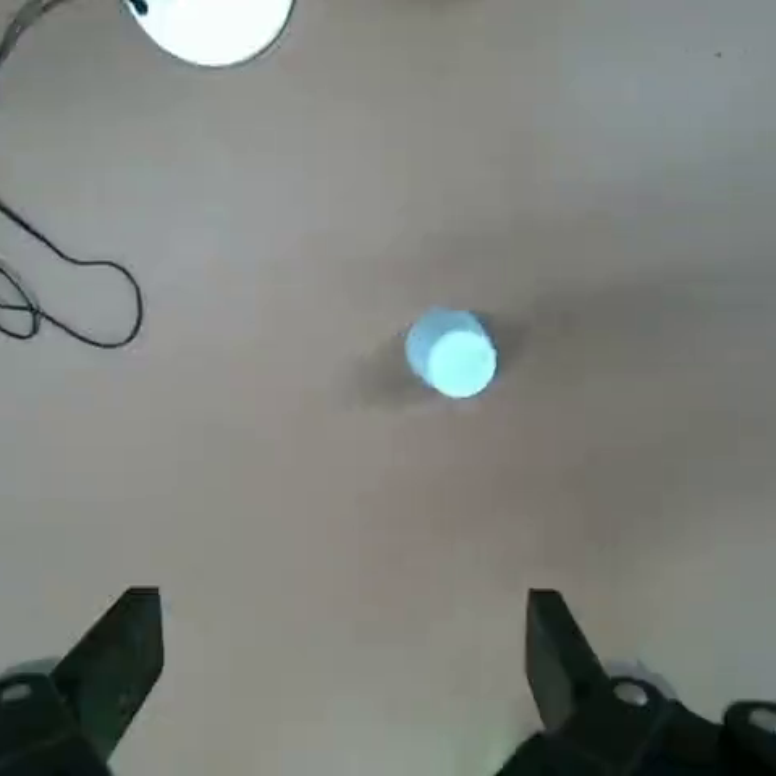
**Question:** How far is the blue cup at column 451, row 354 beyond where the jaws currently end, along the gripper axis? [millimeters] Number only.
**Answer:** 360

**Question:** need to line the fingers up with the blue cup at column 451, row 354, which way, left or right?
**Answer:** right

